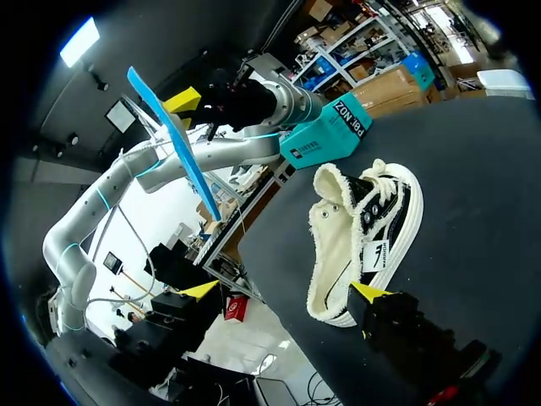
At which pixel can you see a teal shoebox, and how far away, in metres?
(325,136), 0.487 metres

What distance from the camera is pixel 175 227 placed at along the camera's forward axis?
9.470 ft

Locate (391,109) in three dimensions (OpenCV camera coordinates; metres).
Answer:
(0.571, -0.556, 0.671)

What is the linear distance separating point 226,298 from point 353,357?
2142mm

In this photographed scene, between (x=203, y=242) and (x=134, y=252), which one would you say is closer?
(x=203, y=242)

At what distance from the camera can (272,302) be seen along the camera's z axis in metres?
0.33

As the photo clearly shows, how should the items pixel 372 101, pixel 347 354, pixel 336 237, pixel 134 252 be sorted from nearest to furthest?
pixel 347 354, pixel 336 237, pixel 372 101, pixel 134 252

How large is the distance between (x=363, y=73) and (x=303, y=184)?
104.62 inches

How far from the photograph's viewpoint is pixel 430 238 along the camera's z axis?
0.555 ft

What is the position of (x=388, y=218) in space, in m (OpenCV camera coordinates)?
(0.124, 0.003, 0.182)

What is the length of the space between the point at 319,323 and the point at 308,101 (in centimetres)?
42.4

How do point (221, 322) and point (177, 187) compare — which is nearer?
point (221, 322)

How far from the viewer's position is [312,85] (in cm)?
270.3

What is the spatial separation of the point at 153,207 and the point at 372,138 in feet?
11.44

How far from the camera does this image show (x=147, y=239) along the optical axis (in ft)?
8.72

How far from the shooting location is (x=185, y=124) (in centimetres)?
16.7

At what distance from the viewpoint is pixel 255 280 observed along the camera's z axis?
0.43 metres

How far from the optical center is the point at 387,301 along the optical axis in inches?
2.86
